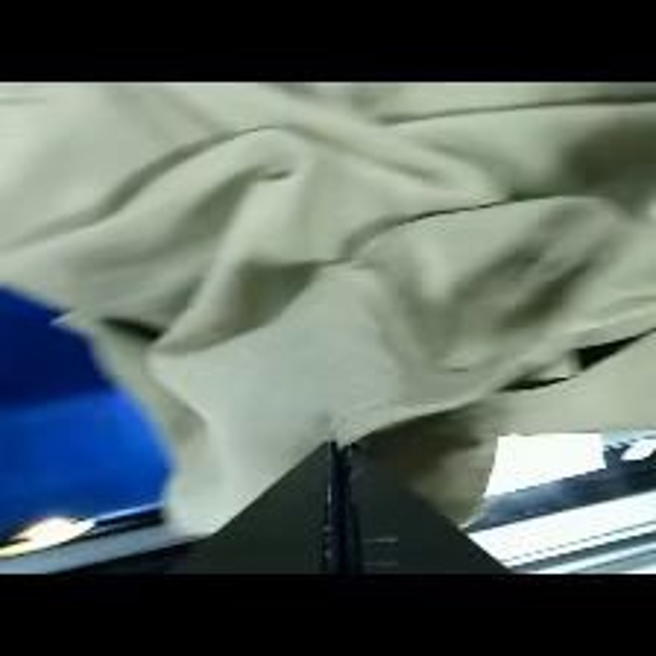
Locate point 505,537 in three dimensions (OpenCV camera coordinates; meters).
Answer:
(0.113, 0.112, 0.400)

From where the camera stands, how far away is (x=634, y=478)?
40.8 cm

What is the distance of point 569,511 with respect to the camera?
15.93 inches

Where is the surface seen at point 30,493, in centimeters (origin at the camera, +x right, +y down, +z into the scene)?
(-13.6, 7.6, 34.8)

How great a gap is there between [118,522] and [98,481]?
23mm

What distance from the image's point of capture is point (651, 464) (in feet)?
1.333

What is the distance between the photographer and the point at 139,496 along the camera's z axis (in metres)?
0.354

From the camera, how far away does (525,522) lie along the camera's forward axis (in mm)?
401

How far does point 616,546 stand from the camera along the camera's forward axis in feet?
1.346

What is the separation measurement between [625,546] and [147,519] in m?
0.274

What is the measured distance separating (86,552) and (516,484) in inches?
9.17

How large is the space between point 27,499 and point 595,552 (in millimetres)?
315

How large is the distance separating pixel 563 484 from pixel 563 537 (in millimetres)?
31

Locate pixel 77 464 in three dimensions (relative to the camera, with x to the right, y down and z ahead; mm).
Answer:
(-114, 62, 349)

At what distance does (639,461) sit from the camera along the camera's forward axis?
407 millimetres

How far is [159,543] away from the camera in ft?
1.170

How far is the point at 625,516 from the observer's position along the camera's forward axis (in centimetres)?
41.0
